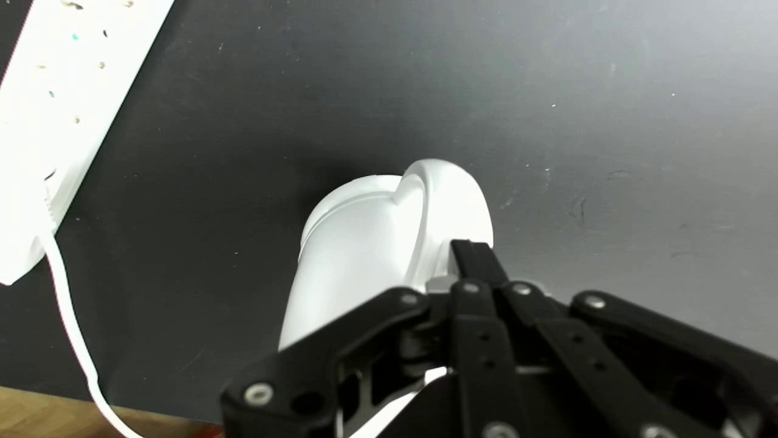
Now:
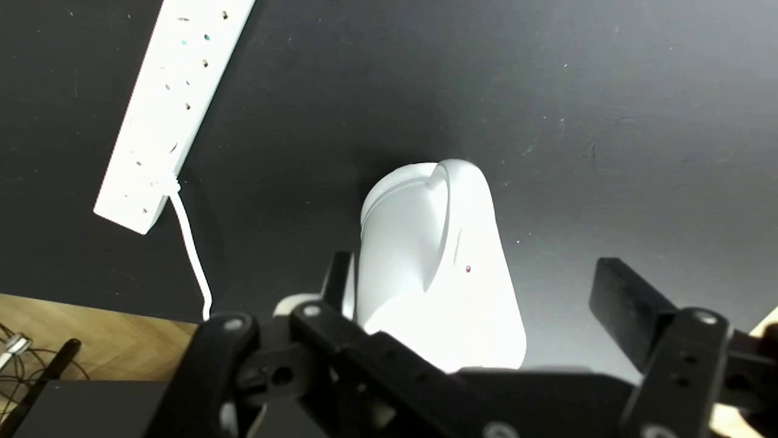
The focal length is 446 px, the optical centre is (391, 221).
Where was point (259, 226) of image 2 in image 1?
[172, 280]
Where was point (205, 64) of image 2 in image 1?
[102, 66]
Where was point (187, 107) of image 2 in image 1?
[76, 120]
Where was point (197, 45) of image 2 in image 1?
[93, 42]
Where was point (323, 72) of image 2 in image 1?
[261, 92]
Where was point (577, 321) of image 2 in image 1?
hidden
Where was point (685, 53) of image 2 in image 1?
[688, 101]
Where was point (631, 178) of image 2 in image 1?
[624, 242]
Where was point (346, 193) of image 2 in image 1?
[286, 243]
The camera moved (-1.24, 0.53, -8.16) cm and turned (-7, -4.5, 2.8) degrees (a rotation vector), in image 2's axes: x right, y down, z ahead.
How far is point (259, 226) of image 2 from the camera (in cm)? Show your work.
Same point in image 1: (172, 280)
Lens distortion: small
Corrected for the turn = (172, 280) rotated by (7, 4.5, -2.8) degrees = (217, 233)
Parallax in x = 217 − 259 = -42 px
Pixels from centre = 217 − 391 = -174 px
Depth = (focal length × move right − pixels from centre × move ahead) ÷ parallax = (446 × (-1.24) − (-174) × (-8.16)) ÷ (-42) = (-553.04 − 1419.84) ÷ (-42) = -1972.88 ÷ (-42) = 47.0 cm
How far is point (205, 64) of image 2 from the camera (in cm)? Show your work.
Same point in image 1: (102, 66)
Lens distortion: small
Corrected for the turn = (102, 66) rotated by (7, 4.5, -2.8) degrees = (129, 25)
Parallax in x = 129 − 205 = -76 px
Pixels from centre = 129 − 391 = -262 px
Depth = (focal length × move right − pixels from centre × move ahead) ÷ parallax = (446 × (-1.24) − (-262) × (-8.16)) ÷ (-76) = (-553.04 − 2137.92) ÷ (-76) = -2690.96 ÷ (-76) = 35.4 cm
